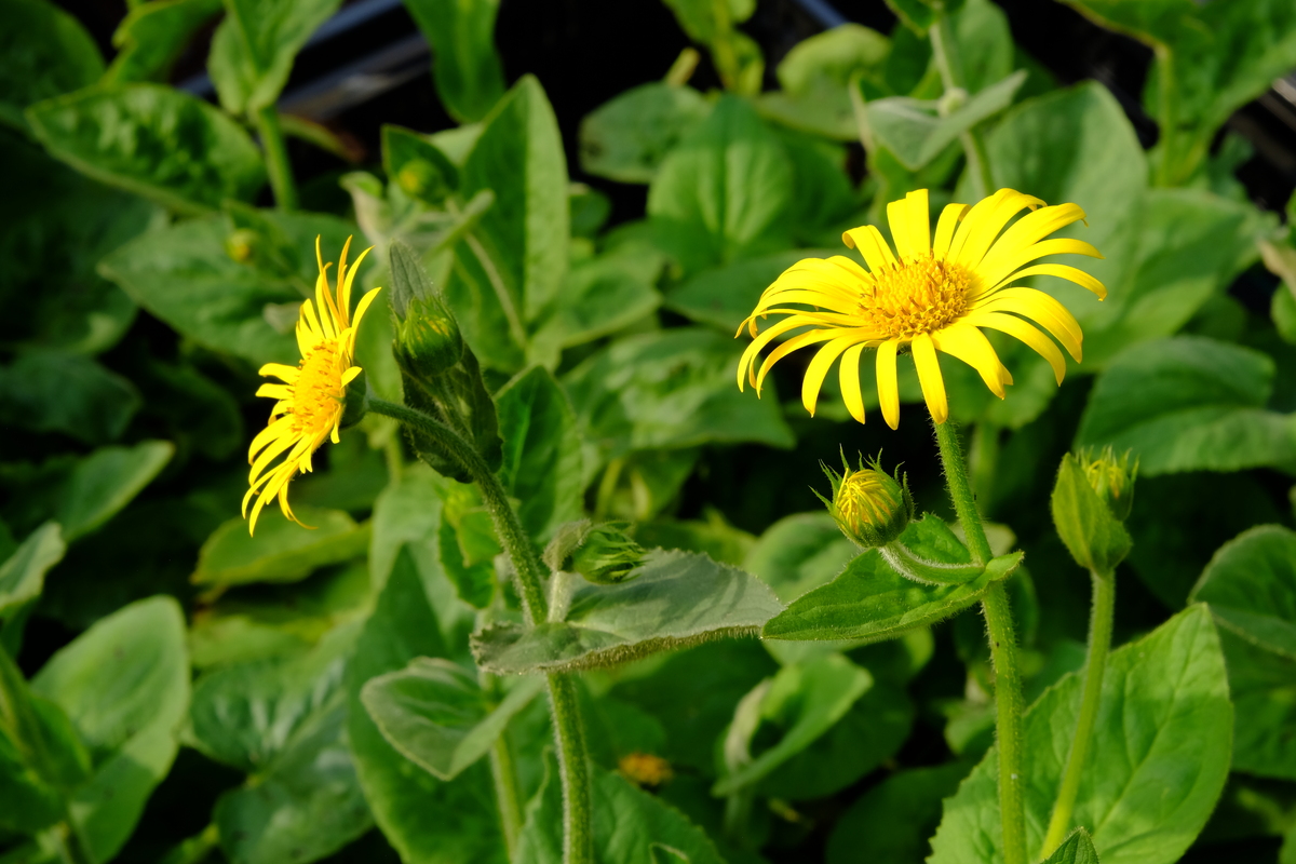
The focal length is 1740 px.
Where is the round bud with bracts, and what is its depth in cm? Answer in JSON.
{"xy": [868, 504], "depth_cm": 23.6}
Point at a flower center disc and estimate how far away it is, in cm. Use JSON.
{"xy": [914, 297], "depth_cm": 25.2}
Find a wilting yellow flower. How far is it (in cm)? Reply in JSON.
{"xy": [925, 298], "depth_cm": 25.3}
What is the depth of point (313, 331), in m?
0.268
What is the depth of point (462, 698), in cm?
30.0
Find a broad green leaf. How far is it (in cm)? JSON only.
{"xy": [634, 618], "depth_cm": 25.4}
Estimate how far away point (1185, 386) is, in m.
0.386
